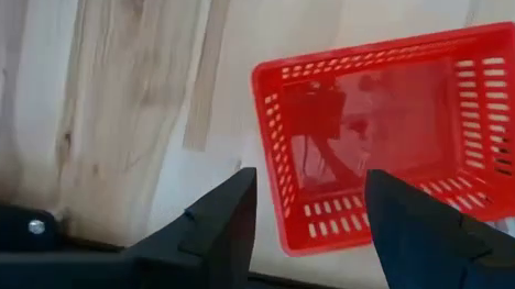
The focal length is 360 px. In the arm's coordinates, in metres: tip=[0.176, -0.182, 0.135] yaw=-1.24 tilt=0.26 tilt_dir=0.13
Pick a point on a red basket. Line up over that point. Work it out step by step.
Red basket: pixel (406, 106)
Going straight down, the gripper lands at: (289, 130)
Offset right in the image ≈ 0.086 m
Offset up in the image ≈ 0.017 m
Image right, in the arm's axes = (cos(yaw), sin(yaw)) = (cos(-1.24), sin(-1.24)) = (0.325, -0.946)
Image up, in the arm's axes = (-sin(yaw), cos(yaw)) = (0.946, 0.325)
Move = offset right * image right + offset up * image up = 0.086 * (0.325, -0.946) + 0.017 * (0.946, 0.325) = (0.044, -0.076) m
Target = tip + move = (0.176, -0.182) + (0.044, -0.076) = (0.220, -0.258) m
Distance to move = sqrt(0.044^2 + (-0.076)^2) = 0.088 m
Lined up before moving (within 0.02 m)? 0.088 >= 0.02, so no
